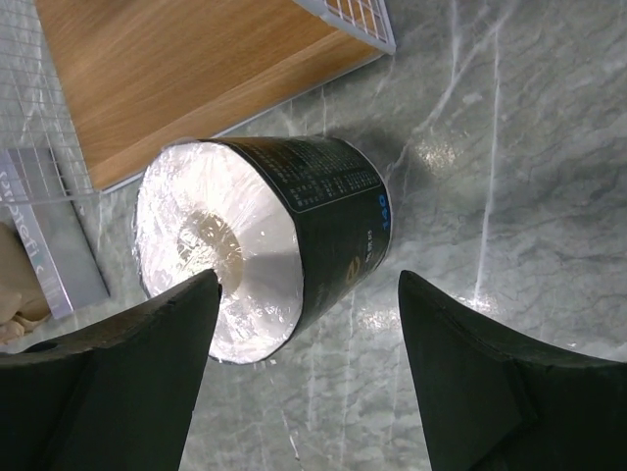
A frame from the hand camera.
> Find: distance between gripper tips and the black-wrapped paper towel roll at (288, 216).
0.027 m, roughly.
